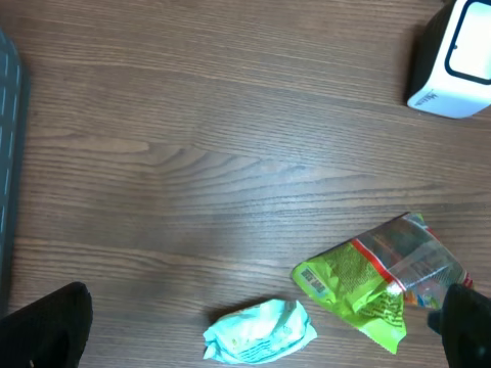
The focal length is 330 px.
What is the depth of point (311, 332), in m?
0.378
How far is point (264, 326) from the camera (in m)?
0.351
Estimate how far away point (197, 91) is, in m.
0.398
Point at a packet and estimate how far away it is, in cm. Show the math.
Location: (390, 269)
Opposite edges: (338, 316), (431, 233)
Size in the image = sqrt((431 - 338)**2 + (316 - 233)**2) = 125 px
Actual size ~ 15.6 cm
Distance from the camera = focal length * actual size / size in the image = 330 * 15.6 / 125 = 41.2 cm
